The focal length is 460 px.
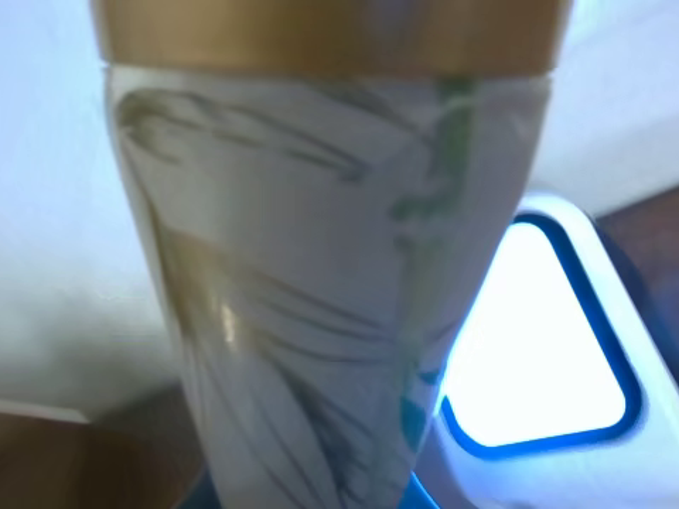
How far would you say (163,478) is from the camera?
497mm

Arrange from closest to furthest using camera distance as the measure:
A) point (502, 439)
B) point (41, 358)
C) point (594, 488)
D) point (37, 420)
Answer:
point (594, 488) → point (502, 439) → point (41, 358) → point (37, 420)

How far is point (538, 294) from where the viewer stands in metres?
0.18

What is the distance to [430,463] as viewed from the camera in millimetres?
201

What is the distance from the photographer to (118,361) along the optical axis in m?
0.50

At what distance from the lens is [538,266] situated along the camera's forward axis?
0.18 meters

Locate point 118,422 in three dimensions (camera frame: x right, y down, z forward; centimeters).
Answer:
(-32.7, 24.8, 64.9)

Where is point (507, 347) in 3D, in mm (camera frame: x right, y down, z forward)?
(64, 36, 183)

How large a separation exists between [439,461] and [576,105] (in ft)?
0.51

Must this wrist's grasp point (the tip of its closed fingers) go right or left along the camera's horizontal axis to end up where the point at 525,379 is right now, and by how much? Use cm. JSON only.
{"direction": "right", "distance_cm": 7.8}

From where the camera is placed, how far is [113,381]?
573 mm

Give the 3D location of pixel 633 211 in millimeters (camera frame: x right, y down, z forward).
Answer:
(146, -22, 241)

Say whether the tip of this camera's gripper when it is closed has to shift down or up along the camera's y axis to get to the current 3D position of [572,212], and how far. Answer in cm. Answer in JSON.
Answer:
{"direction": "up", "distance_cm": 5.0}

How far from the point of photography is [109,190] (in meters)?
0.23

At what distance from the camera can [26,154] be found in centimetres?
20.3

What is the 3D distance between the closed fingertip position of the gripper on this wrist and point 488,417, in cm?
11.8

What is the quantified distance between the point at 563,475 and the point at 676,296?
0.10m

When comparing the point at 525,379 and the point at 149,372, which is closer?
the point at 525,379

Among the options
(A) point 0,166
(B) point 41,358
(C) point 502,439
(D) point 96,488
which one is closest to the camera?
(C) point 502,439

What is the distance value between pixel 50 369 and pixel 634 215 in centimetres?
59.6

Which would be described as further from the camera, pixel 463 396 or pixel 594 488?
pixel 463 396

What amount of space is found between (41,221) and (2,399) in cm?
59.9

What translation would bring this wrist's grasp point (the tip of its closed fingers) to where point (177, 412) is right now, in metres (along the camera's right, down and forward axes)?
(-0.182, 0.151, 0.429)

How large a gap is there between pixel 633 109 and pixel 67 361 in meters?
0.56

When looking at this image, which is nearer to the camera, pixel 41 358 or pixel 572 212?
pixel 572 212

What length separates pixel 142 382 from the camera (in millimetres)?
580

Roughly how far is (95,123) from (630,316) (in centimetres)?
21.6
